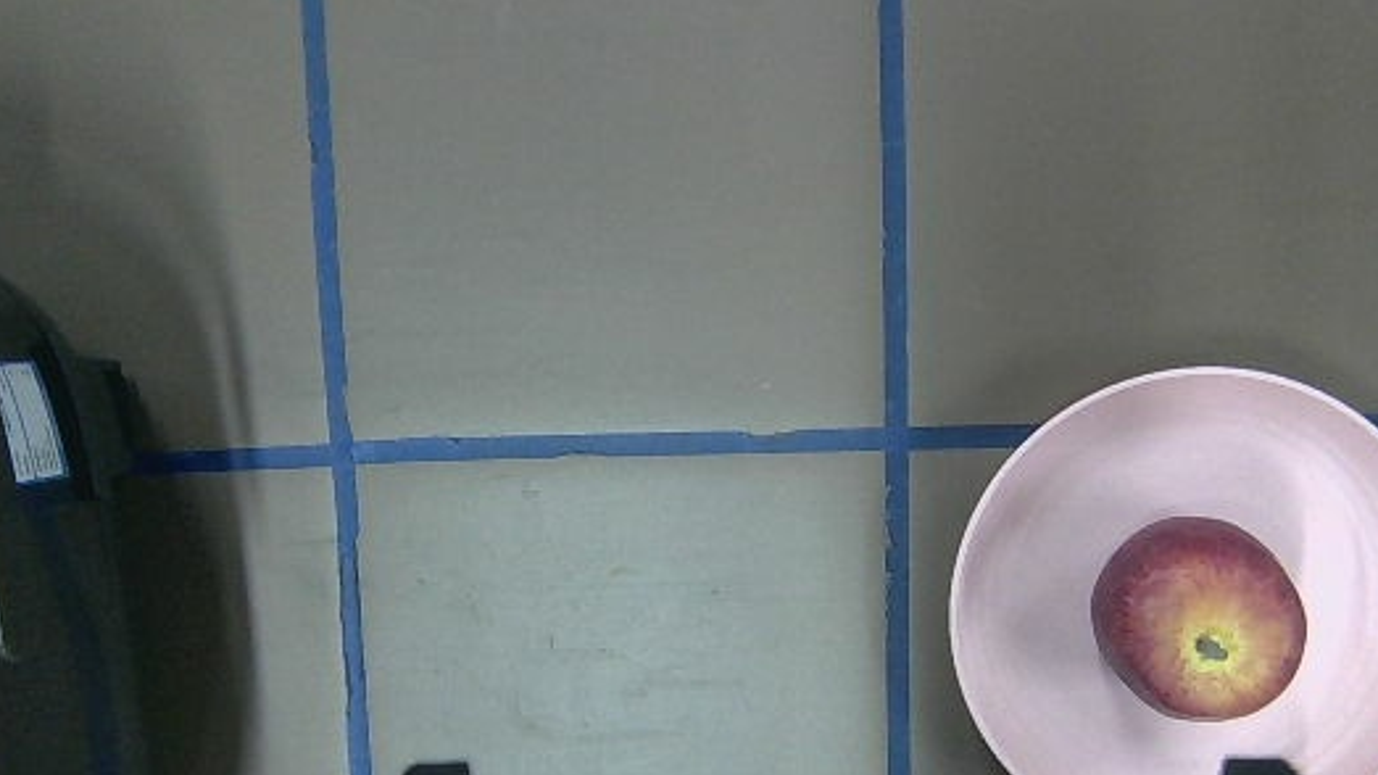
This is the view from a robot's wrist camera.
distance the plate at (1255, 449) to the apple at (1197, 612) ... 9.0 cm
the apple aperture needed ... 7.6 cm
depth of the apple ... 44.2 cm
